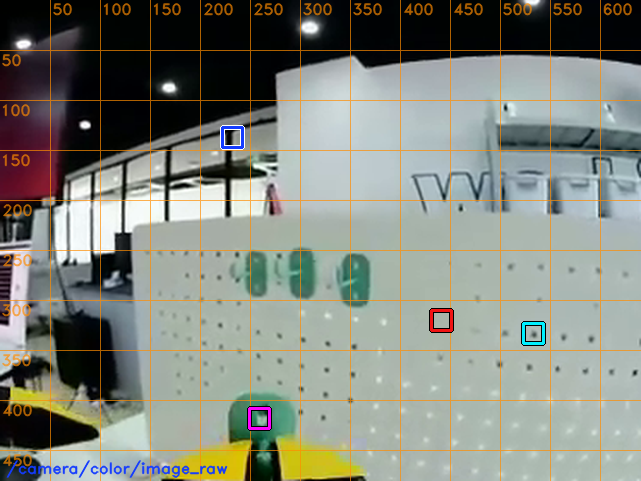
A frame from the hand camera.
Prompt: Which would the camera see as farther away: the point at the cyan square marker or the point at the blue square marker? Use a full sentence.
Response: Between the point at the cyan square marker and the point at the blue square marker, the object deeper in the scene is the point at the blue square marker.

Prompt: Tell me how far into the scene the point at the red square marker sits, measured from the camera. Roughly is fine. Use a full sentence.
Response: The point at the red square marker has a depth from the camera of 27cm.

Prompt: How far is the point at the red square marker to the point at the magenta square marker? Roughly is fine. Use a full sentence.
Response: Measured in 3D, the distance from the point at the red square marker to the point at the magenta square marker is 19cm.

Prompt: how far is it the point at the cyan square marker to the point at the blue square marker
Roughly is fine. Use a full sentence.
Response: Going straight from the point at the cyan square marker to the point at the blue square marker covers 416cm.

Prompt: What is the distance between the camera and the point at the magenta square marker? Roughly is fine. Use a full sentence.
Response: Measured from the camera, the point at the magenta square marker is 12cm away.

